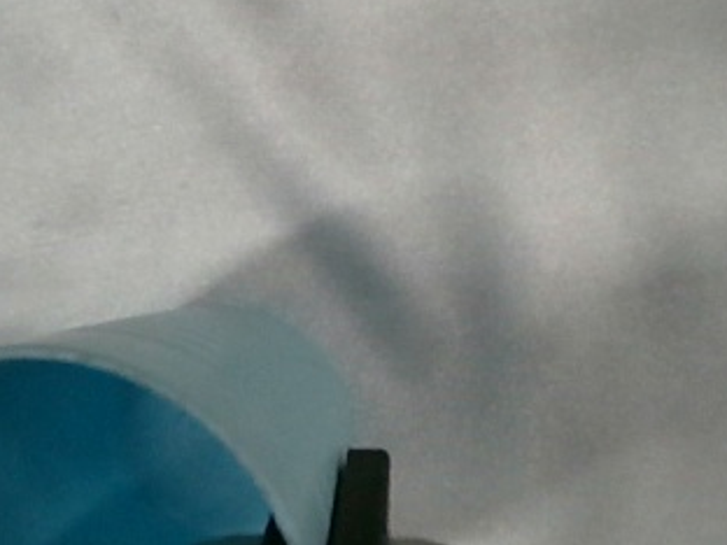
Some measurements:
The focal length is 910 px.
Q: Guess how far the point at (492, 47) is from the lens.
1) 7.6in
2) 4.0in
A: 1)
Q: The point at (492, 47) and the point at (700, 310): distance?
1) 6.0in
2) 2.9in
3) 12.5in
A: 2)
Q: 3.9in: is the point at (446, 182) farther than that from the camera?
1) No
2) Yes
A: 2)
